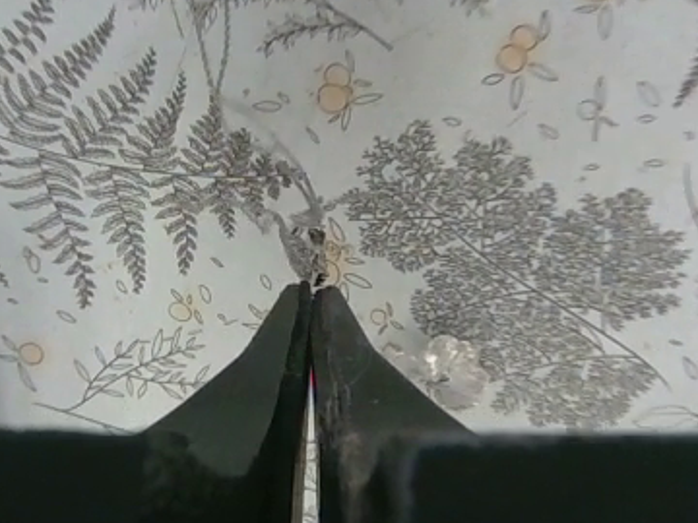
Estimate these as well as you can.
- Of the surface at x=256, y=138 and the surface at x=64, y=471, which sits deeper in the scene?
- The surface at x=256, y=138.
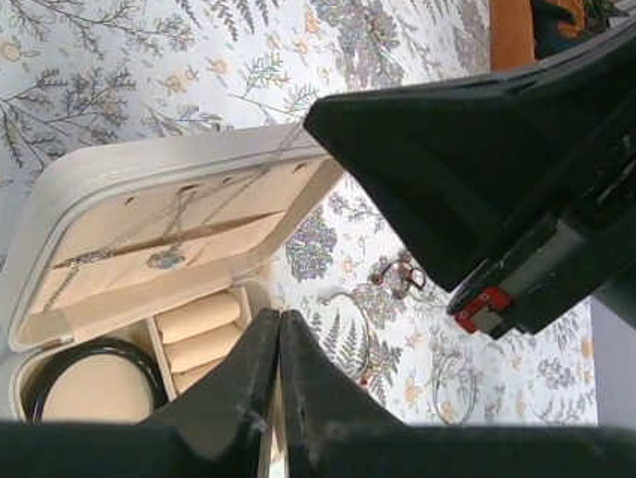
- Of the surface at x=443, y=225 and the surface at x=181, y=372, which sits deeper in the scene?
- The surface at x=181, y=372.
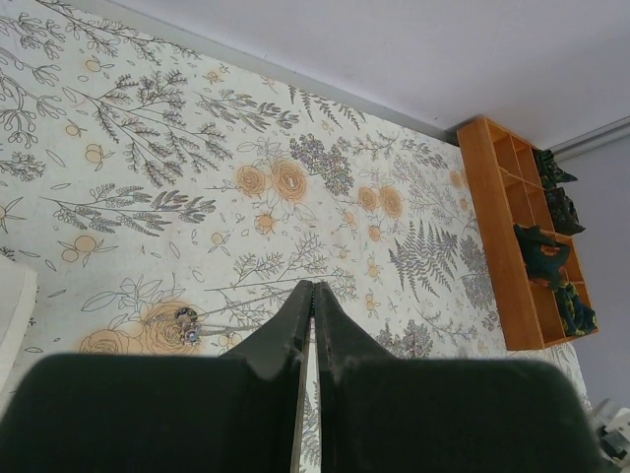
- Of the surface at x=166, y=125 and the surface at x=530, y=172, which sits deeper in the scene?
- The surface at x=530, y=172.
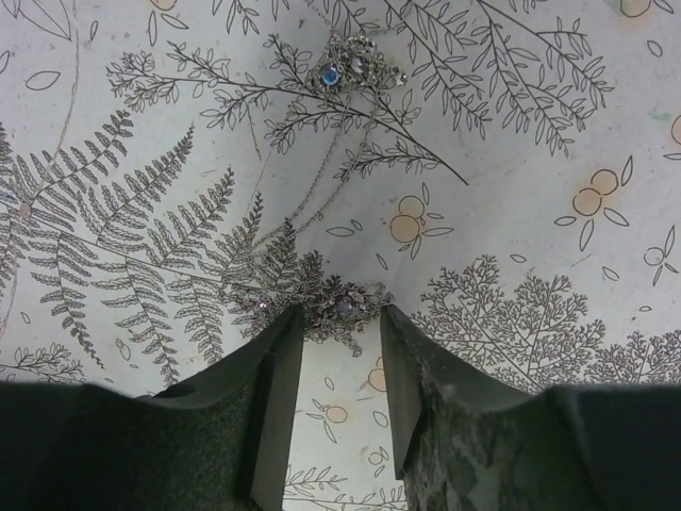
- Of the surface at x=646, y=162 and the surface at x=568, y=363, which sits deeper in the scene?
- The surface at x=568, y=363.
